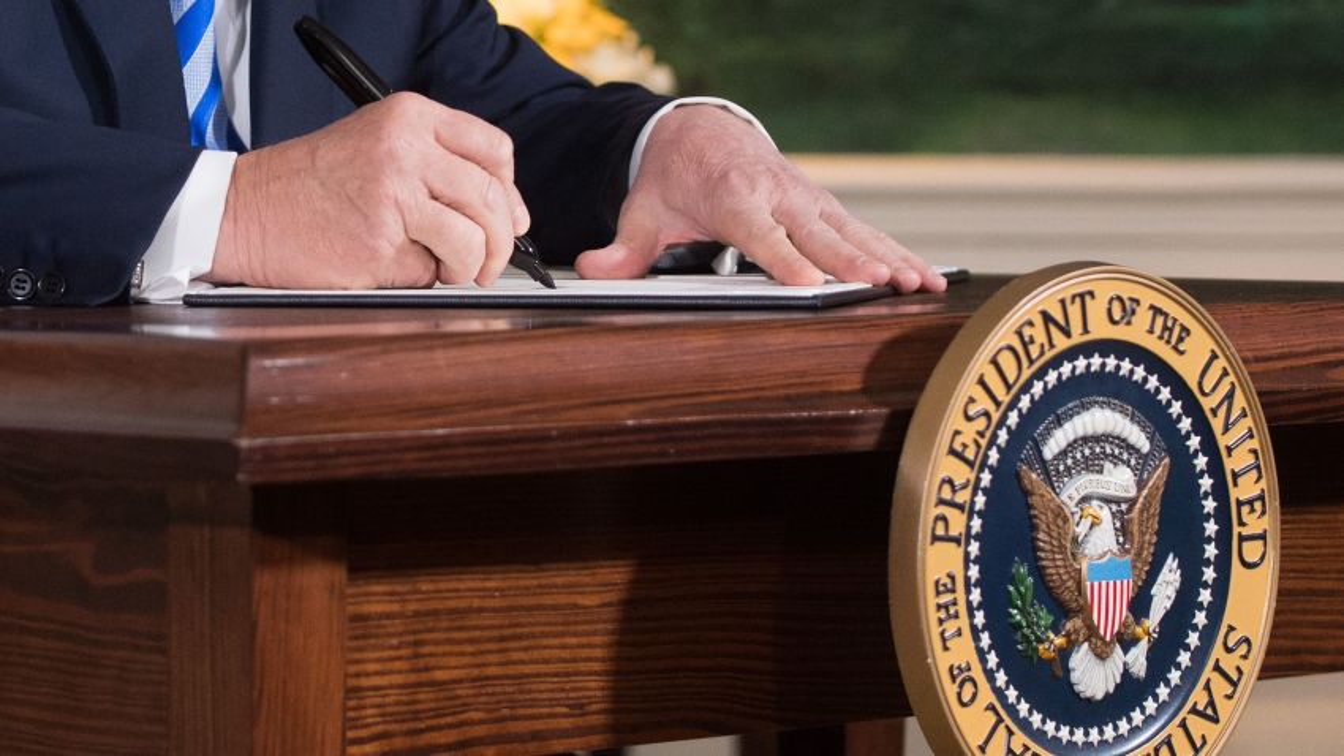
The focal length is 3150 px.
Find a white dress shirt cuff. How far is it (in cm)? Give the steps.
Position in the image: (187, 231)
Edge pixels: (154, 301), (226, 152)
Apparent size = sqrt((226 - 154)**2 + (301 - 152)**2) = 165 px
Actual size ~ 6.9 cm
Depth = focal length * actual size / apparent size = 3150 * 6.9 / 165 = 131.7 cm
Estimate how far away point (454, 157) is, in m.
1.281
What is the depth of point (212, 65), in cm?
163.9
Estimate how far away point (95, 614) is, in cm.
108.9
